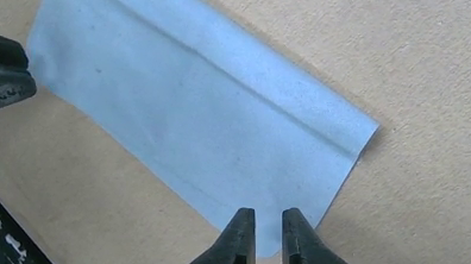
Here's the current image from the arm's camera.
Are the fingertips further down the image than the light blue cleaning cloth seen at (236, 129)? Yes.
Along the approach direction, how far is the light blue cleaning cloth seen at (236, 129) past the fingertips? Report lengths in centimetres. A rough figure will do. Roughly 4 centimetres.
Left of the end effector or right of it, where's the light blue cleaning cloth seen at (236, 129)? Left.
